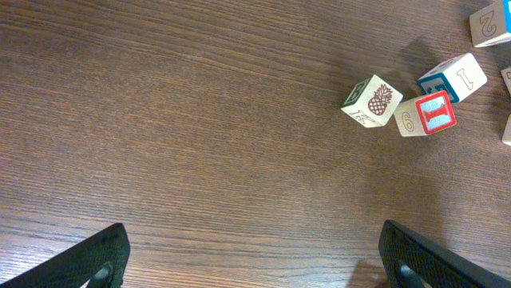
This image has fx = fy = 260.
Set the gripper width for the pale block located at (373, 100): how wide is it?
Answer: 3.7 centimeters
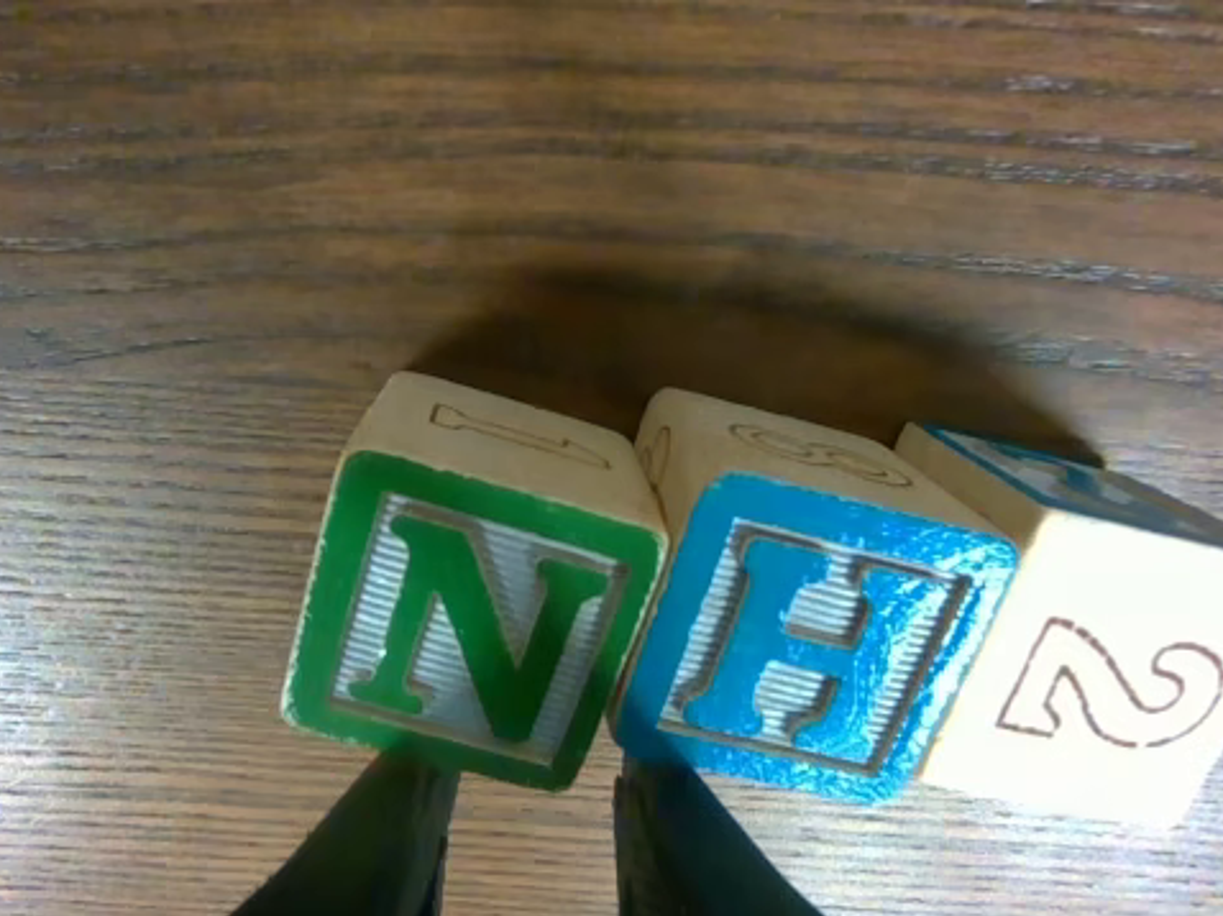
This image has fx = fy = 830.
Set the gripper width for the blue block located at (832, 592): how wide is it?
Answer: 2.9 centimeters
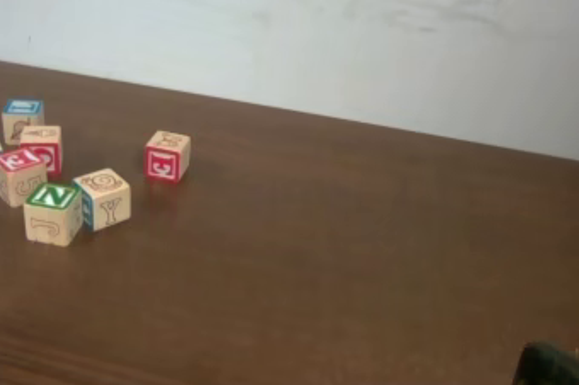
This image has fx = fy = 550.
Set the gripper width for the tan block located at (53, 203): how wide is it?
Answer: 3.8 centimeters
